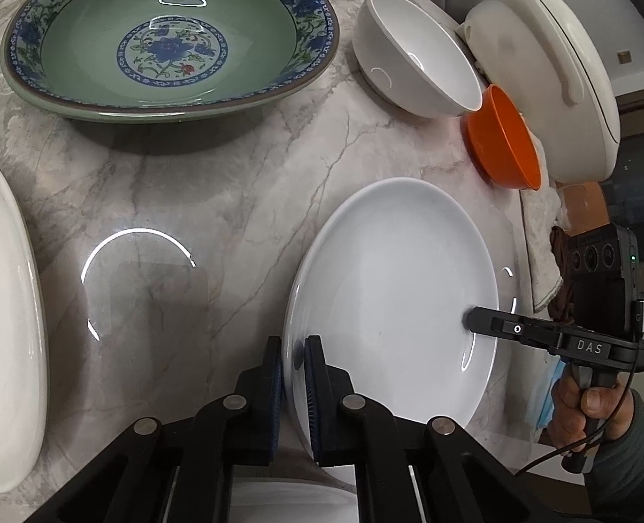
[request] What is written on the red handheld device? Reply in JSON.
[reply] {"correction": "The handheld device is black, not red", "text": "DAS"}
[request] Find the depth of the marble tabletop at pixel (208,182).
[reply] around 0.102 metres
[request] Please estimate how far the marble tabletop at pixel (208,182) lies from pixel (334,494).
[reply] around 0.154 metres
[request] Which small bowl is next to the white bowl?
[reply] The orange one
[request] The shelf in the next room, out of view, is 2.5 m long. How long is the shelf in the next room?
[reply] 2.5 m
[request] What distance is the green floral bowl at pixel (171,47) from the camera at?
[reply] around 0.097 metres
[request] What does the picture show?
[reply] A black gripper reaches toward a white plate on a marble-patterned tabletop with several bowls and plates, while a person's hand holds another black device at the right.
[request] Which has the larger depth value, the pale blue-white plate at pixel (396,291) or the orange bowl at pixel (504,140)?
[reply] the orange bowl
